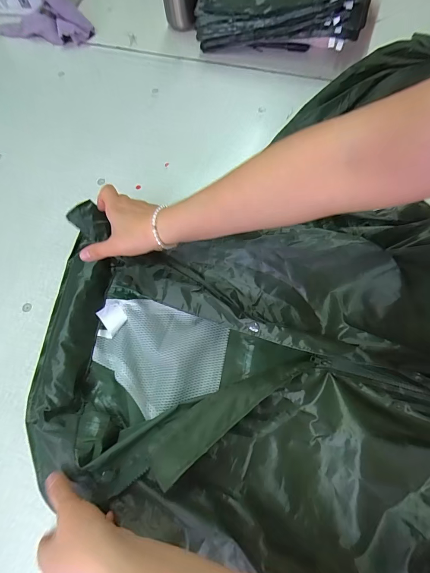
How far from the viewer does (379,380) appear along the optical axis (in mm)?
354

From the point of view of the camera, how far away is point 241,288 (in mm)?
402

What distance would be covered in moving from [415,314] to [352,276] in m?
0.092

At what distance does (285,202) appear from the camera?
285 mm

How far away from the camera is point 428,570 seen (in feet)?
0.947

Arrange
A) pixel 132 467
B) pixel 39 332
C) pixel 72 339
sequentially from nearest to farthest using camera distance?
pixel 132 467
pixel 72 339
pixel 39 332

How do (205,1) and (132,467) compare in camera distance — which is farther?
(205,1)

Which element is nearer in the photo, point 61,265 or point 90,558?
point 90,558

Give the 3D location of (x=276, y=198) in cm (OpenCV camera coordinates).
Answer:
(5.8, -8.2, 28.5)

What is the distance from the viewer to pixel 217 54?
0.620 m

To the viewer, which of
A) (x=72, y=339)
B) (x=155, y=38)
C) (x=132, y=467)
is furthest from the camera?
(x=155, y=38)

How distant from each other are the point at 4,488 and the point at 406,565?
17.37 inches

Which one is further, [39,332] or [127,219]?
[39,332]

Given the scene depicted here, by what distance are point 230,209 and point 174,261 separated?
0.499 feet

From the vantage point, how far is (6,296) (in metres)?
0.459

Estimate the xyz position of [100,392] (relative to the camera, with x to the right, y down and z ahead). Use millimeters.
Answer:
(-148, 138, 391)

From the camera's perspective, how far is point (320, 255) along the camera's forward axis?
0.383 meters

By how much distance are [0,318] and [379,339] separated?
516mm

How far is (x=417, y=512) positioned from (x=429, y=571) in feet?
0.153

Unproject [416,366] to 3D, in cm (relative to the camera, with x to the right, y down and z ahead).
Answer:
(22.6, 9.0, 34.0)

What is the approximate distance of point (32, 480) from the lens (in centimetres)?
35.8

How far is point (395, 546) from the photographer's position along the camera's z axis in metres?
0.297

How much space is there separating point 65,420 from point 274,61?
703mm
